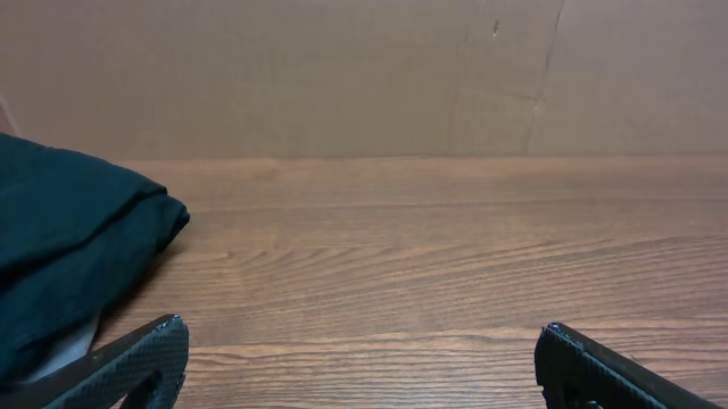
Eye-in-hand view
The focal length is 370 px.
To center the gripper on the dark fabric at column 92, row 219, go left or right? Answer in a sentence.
For alignment with the dark fabric at column 92, row 219, the direction of travel is left.
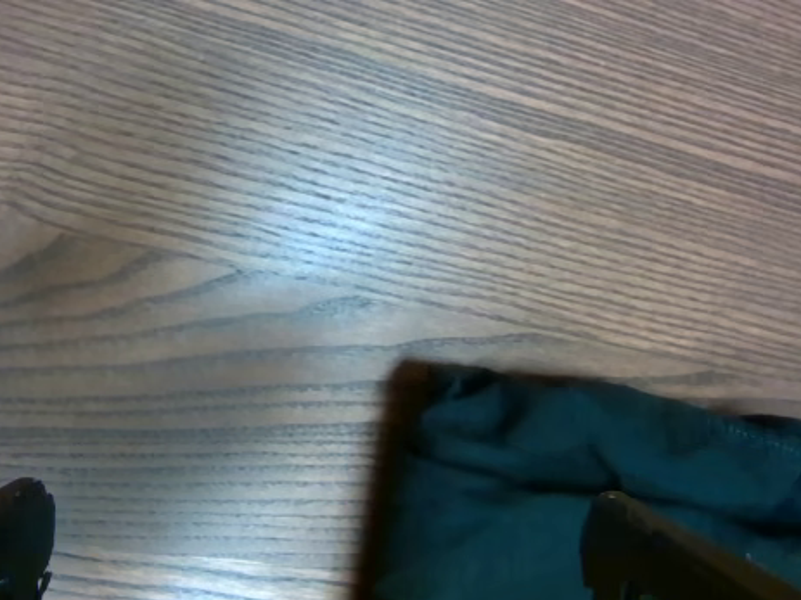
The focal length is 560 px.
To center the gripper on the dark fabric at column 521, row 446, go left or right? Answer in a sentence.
For alignment with the dark fabric at column 521, row 446, the direction of travel is right.
